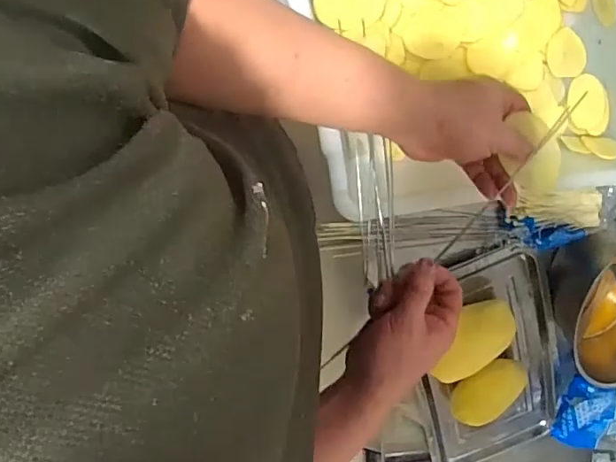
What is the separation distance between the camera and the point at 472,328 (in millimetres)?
631

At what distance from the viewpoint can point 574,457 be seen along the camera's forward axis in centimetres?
77.3

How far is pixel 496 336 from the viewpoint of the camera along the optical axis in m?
0.63

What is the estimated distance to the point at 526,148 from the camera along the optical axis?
16.80 inches

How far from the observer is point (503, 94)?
426 mm

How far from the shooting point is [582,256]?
0.65 meters

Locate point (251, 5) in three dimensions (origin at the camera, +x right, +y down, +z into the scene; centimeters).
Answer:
(-2.5, -13.9, 32.1)

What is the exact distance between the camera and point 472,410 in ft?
2.28

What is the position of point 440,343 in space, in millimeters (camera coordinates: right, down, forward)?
(117, 88, 449)

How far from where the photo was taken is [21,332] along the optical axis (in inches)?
3.88

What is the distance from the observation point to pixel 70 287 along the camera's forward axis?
11.1 centimetres

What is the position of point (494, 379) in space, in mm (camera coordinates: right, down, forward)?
(265, 181, 691)
